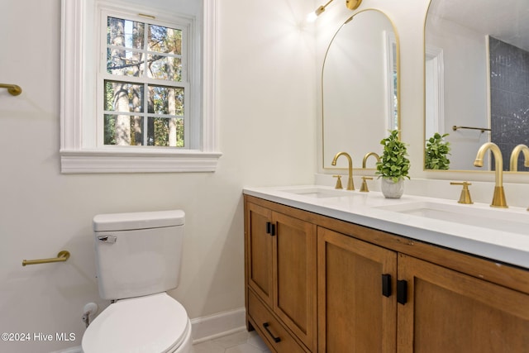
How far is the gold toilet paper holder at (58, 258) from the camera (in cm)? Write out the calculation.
Opposite edges: (22, 265), (70, 254)
True size ≈ 24.5 cm
Size in pixels = √((70 - 22)² + (265 - 254)²) = 49 px
Focal length ≈ 270 px
Distance = focal length · true size / size in pixels = 270 · 24.5 / 49 = 135.0 cm
